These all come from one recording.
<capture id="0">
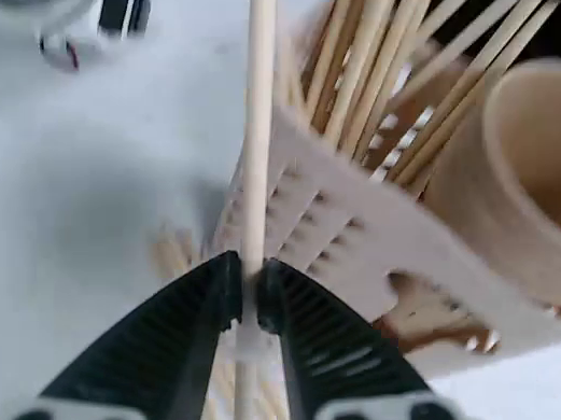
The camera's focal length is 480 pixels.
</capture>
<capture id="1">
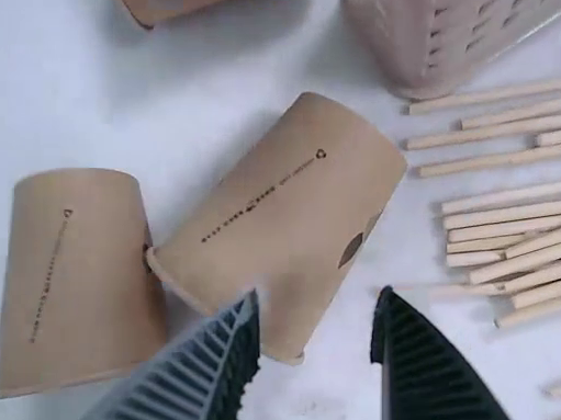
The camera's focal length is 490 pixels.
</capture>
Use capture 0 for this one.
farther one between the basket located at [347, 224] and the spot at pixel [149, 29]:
the spot at pixel [149, 29]
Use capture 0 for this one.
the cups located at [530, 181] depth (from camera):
19.6 cm
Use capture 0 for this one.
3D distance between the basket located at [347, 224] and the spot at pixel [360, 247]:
1.1 cm
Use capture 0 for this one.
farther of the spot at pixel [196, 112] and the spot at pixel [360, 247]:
the spot at pixel [196, 112]
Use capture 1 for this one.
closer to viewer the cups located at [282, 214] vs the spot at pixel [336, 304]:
the cups located at [282, 214]
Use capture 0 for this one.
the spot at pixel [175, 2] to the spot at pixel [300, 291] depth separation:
25.0 cm
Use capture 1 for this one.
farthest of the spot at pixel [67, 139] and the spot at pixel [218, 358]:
the spot at pixel [67, 139]
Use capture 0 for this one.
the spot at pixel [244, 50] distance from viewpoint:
37.0 cm
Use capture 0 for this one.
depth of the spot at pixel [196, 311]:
10.9 cm
